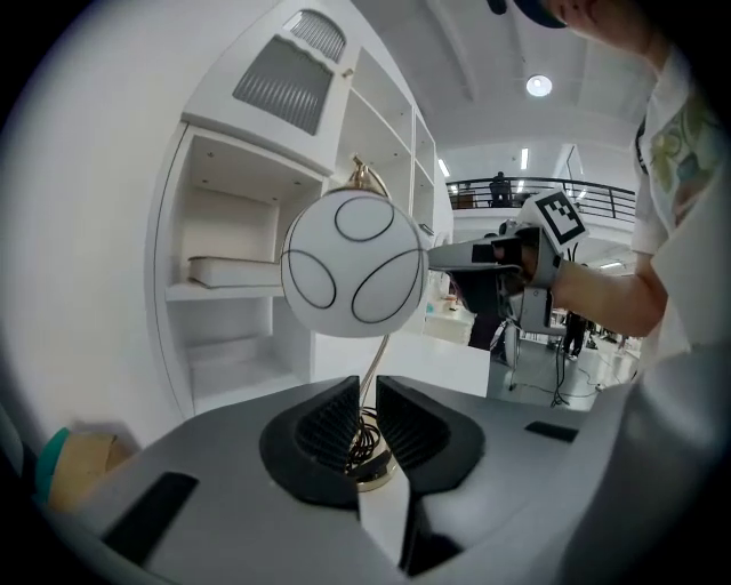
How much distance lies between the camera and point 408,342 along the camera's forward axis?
78.2 cm

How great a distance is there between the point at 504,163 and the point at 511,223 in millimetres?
5787

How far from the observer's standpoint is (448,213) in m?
1.994

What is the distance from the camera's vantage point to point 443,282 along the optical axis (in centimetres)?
203.1

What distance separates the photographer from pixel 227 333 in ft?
1.348

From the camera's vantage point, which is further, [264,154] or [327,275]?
[264,154]

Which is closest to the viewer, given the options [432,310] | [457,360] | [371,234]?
[371,234]

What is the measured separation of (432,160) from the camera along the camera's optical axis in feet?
2.648

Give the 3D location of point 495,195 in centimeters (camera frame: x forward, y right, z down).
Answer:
(340.8, 322.9, -242.1)

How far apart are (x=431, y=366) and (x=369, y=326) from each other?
558 millimetres

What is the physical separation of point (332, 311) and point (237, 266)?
238mm

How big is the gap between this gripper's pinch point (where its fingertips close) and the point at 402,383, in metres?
0.022

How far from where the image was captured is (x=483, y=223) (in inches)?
139.93

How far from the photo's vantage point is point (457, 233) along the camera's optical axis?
4.018 metres

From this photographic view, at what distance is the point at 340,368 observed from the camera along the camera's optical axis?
0.494 meters

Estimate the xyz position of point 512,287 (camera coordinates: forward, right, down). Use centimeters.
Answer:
(16.3, 16.7, -0.5)

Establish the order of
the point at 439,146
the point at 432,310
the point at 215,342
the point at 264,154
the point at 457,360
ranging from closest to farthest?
the point at 264,154
the point at 215,342
the point at 457,360
the point at 432,310
the point at 439,146

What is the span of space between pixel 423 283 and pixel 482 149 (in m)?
6.025

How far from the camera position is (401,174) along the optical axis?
0.638 metres

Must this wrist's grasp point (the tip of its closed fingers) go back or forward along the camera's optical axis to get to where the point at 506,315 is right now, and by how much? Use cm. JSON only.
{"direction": "forward", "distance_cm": 7.1}

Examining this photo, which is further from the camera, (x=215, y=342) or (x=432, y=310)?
(x=432, y=310)

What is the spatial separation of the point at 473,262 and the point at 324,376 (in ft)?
1.454

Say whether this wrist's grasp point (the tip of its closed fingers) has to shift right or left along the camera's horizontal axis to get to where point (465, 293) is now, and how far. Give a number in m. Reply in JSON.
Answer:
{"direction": "right", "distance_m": 0.120}

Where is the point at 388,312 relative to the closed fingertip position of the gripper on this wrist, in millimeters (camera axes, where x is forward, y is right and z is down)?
(3, 7, -40)

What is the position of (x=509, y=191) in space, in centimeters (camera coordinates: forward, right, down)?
(317.0, 354.7, -249.8)

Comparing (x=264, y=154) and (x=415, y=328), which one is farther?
(x=415, y=328)

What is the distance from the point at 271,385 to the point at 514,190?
5534 millimetres
